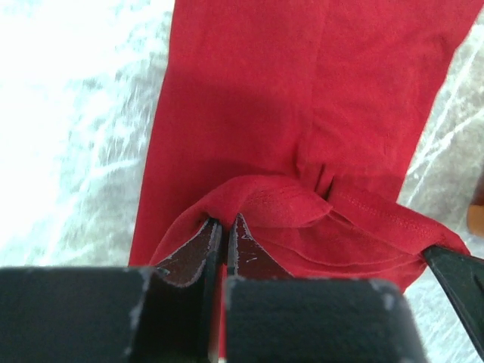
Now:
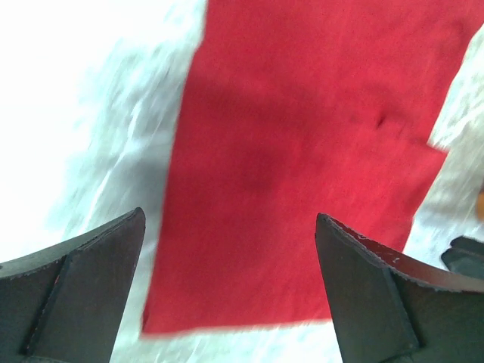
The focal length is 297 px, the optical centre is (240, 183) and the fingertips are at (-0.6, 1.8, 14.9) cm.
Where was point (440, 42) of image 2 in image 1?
[423, 55]
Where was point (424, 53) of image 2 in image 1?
[406, 67]
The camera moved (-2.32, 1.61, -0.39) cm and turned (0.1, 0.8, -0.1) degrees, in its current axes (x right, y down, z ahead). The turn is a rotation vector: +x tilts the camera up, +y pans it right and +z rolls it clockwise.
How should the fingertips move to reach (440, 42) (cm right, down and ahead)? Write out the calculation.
In image 1: (423, 55)
Lens distortion: small
Without the rotation = (423, 55) rotated by (-0.1, -0.8, 0.1) degrees = (417, 57)
Parallax in x = 417 − 440 = -23 px
Pixels from centre = 417 − 240 = 177 px
Depth = (focal length × move right − pixels from centre × move ahead) ÷ parallax = (297 × (-2.32) − 177 × (-0.39)) ÷ (-23) = (-689.04 − (-69.03)) ÷ (-23) = -620.01 ÷ (-23) = 27.0 cm
Right of the camera ≈ 18.4 cm
Down from the camera ≈ -13.0 cm
From the fingertips = (right, down, depth) − fingertips = (18.4, -13.0, 27.0) − (-0.6, 1.8, 14.9) = (19.0, -14.8, 12.1) cm
Would the fingertips close on that exact spot? no
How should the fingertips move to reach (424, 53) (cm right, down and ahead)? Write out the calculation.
In image 1: (406, 67)
Lens distortion: small
Without the rotation = (406, 67) rotated by (-0.1, -0.8, 0.1) degrees = (401, 69)
Parallax in x = 401 − 424 = -23 px
Pixels from centre = 401 − 240 = 161 px
Depth = (focal length × move right − pixels from centre × move ahead) ÷ parallax = (297 × (-2.32) − 161 × (-0.39)) ÷ (-23) = (-689.04 − (-62.79)) ÷ (-23) = -626.25 ÷ (-23) = 27.2 cm
Right of the camera ≈ 17.1 cm
Down from the camera ≈ -12.1 cm
From the fingertips = (right, down, depth) − fingertips = (17.1, -12.1, 27.2) − (-0.6, 1.8, 14.9) = (17.7, -13.9, 12.3) cm
Would the fingertips close on that exact spot? no
